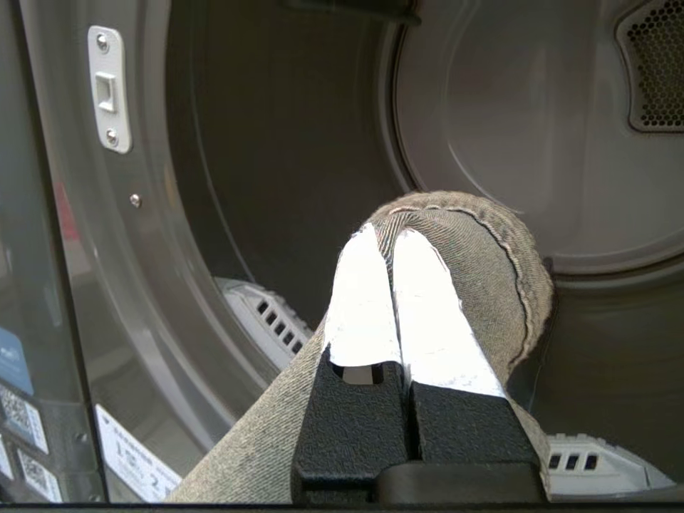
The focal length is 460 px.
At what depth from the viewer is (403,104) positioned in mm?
877

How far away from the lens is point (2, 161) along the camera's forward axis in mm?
442

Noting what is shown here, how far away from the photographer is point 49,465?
65.6 cm

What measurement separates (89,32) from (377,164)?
61.0cm

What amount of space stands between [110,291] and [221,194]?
0.657ft

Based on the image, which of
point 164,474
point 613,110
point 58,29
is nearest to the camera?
point 58,29

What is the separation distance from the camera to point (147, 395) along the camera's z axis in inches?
15.95

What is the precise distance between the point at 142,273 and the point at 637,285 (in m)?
0.715

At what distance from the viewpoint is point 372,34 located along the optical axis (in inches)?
30.75

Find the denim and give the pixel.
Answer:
[496, 256]

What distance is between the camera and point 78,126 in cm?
34.9

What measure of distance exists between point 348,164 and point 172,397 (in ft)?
1.688

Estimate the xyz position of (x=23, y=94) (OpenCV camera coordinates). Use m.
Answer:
(-0.275, -0.140, 0.400)

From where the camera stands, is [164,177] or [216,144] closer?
[164,177]

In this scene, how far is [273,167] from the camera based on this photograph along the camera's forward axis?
0.635 m

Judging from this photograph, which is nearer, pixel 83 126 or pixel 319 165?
pixel 83 126

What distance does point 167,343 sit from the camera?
0.393 metres

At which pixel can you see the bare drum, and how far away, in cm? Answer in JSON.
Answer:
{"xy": [603, 178], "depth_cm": 74.8}

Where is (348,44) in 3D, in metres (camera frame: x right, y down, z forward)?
(0.011, -0.342, 0.744)
